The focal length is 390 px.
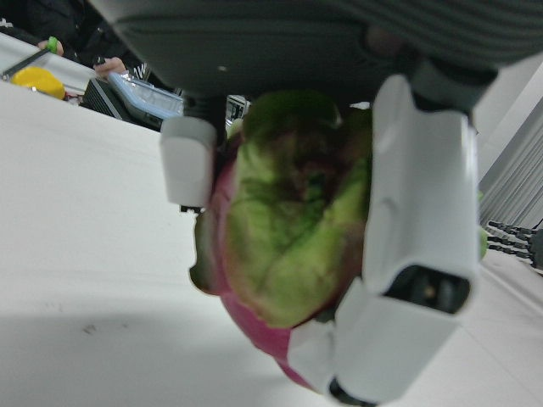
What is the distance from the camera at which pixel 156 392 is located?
0.224 m

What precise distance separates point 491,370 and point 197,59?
0.556 meters

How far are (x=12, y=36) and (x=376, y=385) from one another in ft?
4.916

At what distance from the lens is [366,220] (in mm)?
88

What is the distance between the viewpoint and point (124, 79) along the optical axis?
2.698 ft

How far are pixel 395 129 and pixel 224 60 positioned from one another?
0.130 ft

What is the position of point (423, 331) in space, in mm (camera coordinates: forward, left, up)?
(73, -28, -24)

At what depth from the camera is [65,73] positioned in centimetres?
101.4

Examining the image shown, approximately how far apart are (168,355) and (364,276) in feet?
0.692

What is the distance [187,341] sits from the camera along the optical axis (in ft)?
0.889

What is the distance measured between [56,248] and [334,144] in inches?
10.22

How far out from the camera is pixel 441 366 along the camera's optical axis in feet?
1.425

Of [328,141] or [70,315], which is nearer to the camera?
[328,141]

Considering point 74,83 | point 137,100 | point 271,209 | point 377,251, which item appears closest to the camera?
point 377,251

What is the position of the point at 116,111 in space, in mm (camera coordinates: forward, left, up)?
(713, 284, 165)

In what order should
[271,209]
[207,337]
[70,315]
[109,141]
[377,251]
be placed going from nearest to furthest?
[377,251] < [271,209] < [70,315] < [207,337] < [109,141]

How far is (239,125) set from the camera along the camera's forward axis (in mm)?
126

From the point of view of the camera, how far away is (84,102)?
0.809 m

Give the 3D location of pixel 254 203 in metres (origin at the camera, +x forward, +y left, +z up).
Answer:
(0.097, 0.004, -0.001)

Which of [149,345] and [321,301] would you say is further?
[149,345]

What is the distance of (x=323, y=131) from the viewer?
9.9 cm

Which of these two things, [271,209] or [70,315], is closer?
[271,209]
